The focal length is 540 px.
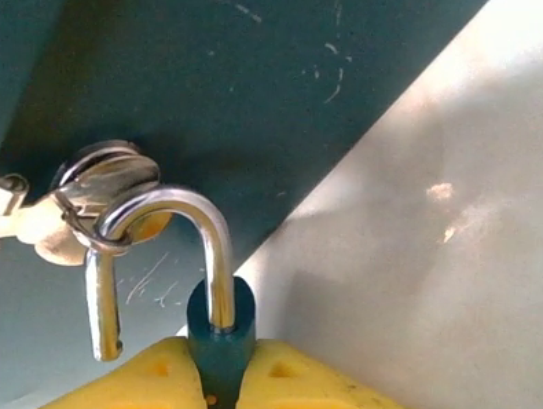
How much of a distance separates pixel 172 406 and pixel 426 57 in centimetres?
6.3

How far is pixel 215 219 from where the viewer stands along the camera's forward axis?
7.6 cm

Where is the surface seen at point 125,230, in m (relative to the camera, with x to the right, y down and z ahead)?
(-0.020, 0.004, 0.072)

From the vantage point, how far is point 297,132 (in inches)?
3.40

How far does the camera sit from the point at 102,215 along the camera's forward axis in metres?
0.071

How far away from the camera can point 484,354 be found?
8.1cm

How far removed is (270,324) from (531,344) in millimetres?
48

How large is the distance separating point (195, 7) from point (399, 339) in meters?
0.061

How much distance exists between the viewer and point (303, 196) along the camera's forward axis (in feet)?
0.338

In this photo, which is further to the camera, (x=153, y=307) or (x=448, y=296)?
(x=153, y=307)

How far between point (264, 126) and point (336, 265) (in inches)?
1.21

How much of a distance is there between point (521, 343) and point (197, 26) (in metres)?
0.060

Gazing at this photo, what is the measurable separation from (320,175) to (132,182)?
0.039 metres

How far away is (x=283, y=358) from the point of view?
0.281 feet

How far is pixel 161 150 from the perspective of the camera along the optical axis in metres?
0.075

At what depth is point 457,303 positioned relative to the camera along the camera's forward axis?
8.3cm

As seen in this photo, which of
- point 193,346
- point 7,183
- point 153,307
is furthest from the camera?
point 153,307

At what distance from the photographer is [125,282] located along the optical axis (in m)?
0.095

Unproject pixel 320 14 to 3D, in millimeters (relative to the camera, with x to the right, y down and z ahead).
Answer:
(6, -24, 68)

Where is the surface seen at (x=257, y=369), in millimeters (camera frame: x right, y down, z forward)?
(-2, 25, 83)

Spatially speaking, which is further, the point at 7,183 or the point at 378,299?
the point at 378,299

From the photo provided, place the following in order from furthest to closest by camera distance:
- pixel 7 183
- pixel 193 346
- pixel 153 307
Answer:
1. pixel 153 307
2. pixel 193 346
3. pixel 7 183

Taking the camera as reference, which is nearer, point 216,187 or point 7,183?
point 7,183
